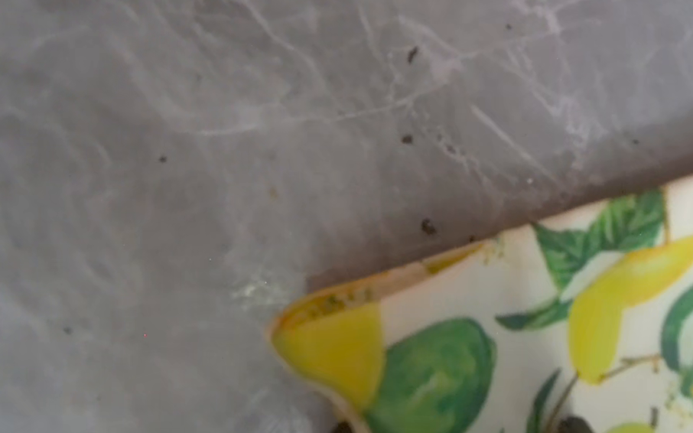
So how far away from us is the spot at pixel (424, 424) in this picture? A rough figure will do. Approximately 8 cm.
Say the depth of the spot at pixel (230, 337). A rough figure will do. Approximately 11 cm.
How far does the spot at pixel (360, 413) lie from the point of view of this shot? A rough figure will do. Approximately 8 cm.
Say the depth of the spot at pixel (544, 237). A rough figure will do. Approximately 8 cm.
Camera distance of the spot at pixel (151, 145)? A rough figure will do. Approximately 10 cm.
